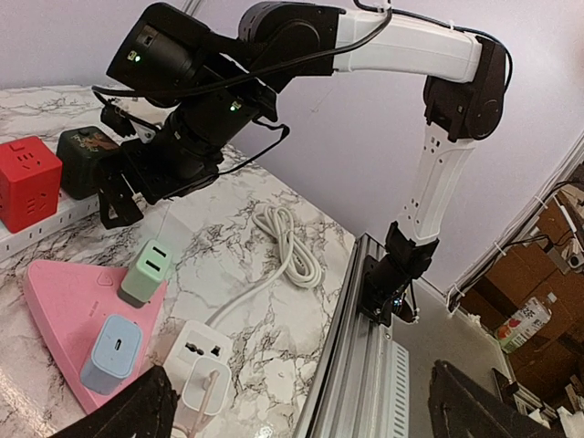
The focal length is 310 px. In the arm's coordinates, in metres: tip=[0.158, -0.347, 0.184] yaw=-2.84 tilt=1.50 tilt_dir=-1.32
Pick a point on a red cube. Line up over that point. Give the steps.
Red cube: at (31, 168)
Going straight down, the gripper lands: below the picture
Error right in the picture ≈ -0.213 m
Error up in the picture ≈ 0.134 m
Picture right, in the arm's axes = (cos(yaw), sin(yaw)) = (cos(-2.84), sin(-2.84)) = (-0.955, -0.297)
Picture up, in the arm's axes = (-sin(yaw), cos(yaw)) = (0.297, -0.955)
Move = error right × picture right + error up × picture up = -0.213 × (-0.955, -0.297) + 0.134 × (0.297, -0.955) = (0.243, -0.065) m
Goal = tip + move = (0.158, -0.347) + (0.243, -0.065) = (0.401, -0.412) m
Length of the move = √(0.243² + (-0.065)²) = 0.252 m
Lined up before the move (within 0.02 m)? 0.252 ≥ 0.02, so no
